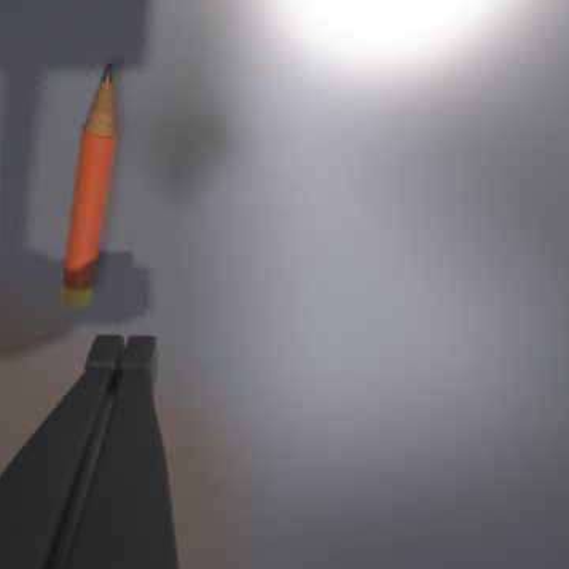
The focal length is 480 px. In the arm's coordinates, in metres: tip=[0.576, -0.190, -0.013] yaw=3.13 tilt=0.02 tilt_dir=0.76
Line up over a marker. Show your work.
Marker: pixel (90, 196)
Going straight down, the gripper lands at: (159, 248)
Error right in the picture ≈ -0.026 m
Error up in the picture ≈ 0.033 m
Picture right, in the arm's axes = (cos(yaw), sin(yaw)) = (cos(3.13), sin(3.13)) = (-1.000, 0.012)
Picture up, in the arm's axes = (-sin(yaw), cos(yaw)) = (-0.012, -1.000)
Move = error right · picture right + error up · picture up = -0.026 · (-1.000, 0.012) + 0.033 · (-0.012, -1.000) = (0.026, -0.033) m
Target = tip + move = (0.576, -0.190) + (0.026, -0.033) = (0.602, -0.223) m
Length of the move = √(0.026² + (-0.033)²) = 0.042 m
Lined up before the move (within 0.02 m)? 0.042 ≥ 0.02, so no
